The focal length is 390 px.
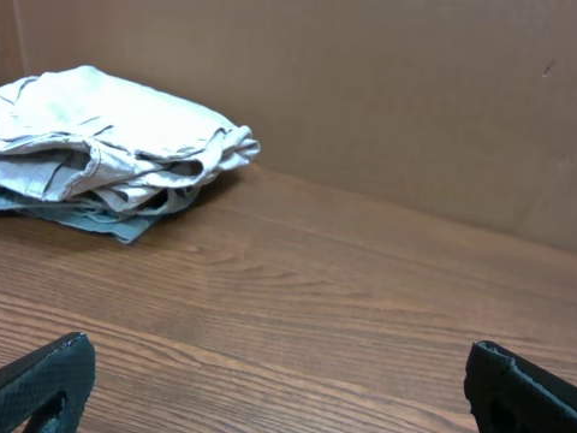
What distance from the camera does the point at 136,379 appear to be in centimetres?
26.0

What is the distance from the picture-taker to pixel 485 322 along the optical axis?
1.371 feet

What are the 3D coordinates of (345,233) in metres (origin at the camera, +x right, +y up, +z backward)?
(0.073, -0.022, -0.504)

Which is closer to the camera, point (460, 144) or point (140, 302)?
point (140, 302)

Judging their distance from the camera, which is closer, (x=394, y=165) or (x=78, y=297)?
(x=78, y=297)

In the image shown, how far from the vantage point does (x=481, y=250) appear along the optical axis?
0.565 m

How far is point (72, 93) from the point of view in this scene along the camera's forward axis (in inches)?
16.95

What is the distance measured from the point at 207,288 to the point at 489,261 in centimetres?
40.0

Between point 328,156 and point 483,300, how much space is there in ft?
0.958

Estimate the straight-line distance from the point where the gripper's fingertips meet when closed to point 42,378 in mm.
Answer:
50

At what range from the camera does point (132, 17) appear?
0.526m

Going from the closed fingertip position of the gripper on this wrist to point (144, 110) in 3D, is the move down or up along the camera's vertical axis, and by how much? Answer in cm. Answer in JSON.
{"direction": "up", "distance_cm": 14.9}

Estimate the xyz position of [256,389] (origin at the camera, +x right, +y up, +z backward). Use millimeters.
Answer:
(-23, -123, -277)

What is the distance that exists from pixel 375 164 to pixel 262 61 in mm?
224

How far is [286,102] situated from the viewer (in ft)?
1.855

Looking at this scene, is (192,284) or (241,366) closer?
(241,366)

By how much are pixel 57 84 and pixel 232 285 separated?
0.301m

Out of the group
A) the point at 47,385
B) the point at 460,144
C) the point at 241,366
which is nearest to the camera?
the point at 47,385

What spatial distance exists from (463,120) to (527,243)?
0.237m

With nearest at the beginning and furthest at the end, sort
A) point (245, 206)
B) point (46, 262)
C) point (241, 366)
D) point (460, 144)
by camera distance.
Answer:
point (241, 366), point (46, 262), point (245, 206), point (460, 144)

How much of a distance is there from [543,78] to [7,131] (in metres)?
0.613

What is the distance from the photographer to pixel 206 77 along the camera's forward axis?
1.833 ft

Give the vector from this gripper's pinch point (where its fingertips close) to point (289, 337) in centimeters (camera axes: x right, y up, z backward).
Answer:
(0.3, -6.7, -23.3)

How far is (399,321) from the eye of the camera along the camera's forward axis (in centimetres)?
38.3

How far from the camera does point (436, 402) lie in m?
0.309

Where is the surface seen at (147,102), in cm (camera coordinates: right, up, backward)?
(-16.1, 13.0, -44.4)

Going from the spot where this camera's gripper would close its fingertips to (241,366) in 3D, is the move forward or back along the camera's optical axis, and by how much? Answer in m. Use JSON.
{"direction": "forward", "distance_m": 0.196}
